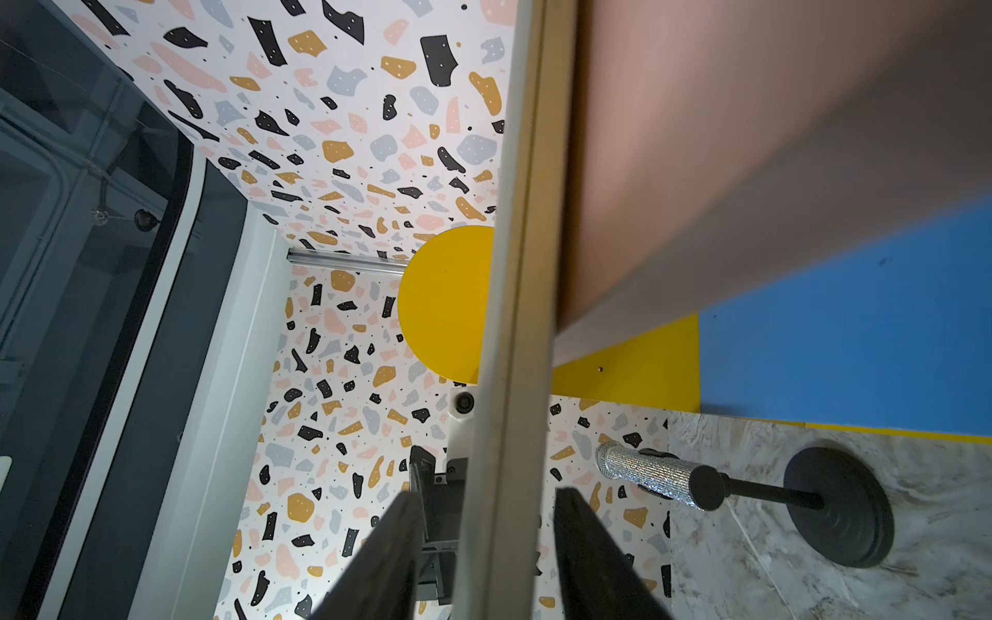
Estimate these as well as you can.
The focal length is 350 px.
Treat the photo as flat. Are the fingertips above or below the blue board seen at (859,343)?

The fingertips appear below the blue board seen at (859,343) in the photo.

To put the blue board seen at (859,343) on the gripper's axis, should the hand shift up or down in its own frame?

Go down.

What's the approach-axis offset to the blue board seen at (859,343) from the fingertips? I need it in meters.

Approximately 0.160 meters.

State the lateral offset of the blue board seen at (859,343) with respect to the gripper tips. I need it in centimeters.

Looks like 27.4 centimeters to the right.

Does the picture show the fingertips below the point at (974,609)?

No.

